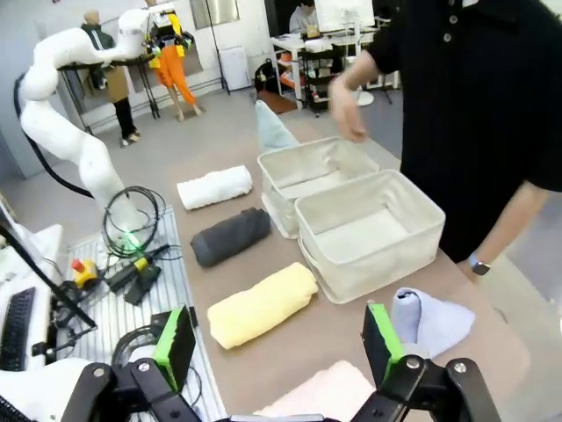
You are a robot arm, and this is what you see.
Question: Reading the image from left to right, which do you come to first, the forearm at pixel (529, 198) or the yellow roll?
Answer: The yellow roll.

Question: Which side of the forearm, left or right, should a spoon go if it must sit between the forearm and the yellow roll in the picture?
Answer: Left.

